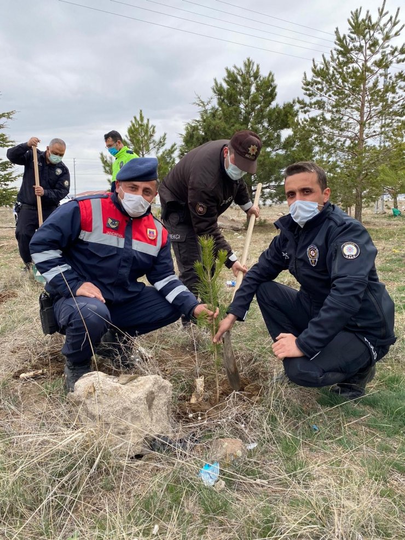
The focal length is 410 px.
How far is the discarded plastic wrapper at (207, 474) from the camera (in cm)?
197.4
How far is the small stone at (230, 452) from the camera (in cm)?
210.5
